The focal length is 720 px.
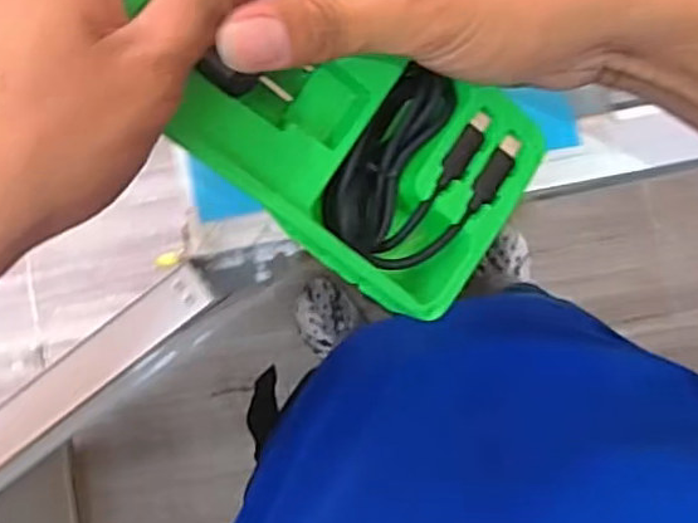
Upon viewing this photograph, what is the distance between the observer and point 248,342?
52.41 inches

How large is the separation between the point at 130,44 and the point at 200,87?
42mm

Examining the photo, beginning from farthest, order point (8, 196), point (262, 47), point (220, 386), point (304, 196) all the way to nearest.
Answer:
point (220, 386) → point (304, 196) → point (262, 47) → point (8, 196)

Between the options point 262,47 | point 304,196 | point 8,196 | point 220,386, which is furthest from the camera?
point 220,386

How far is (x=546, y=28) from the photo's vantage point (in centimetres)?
22.4

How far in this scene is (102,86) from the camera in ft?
0.60

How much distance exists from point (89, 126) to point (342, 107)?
0.345 ft

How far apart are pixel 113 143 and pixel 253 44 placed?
5.3cm

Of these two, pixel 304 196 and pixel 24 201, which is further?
pixel 304 196

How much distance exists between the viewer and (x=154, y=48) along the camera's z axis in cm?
19.0

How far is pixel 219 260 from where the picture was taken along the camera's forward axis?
365 mm

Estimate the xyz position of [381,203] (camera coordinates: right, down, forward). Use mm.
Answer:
(11, -22, 268)

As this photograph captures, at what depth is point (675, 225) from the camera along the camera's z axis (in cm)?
139.6

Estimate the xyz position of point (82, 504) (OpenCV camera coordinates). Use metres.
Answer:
(-0.519, 0.470, 1.396)

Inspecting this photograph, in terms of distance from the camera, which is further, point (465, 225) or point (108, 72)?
point (465, 225)

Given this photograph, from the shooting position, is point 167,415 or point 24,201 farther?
point 167,415

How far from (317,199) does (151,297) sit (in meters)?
0.14

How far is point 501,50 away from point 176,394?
4.086 ft

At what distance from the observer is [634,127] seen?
0.36 metres

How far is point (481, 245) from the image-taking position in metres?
0.27

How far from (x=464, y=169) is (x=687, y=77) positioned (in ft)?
0.25

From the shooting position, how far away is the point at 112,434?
1.40 m

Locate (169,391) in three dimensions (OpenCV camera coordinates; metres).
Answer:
(-0.345, 0.247, 1.375)
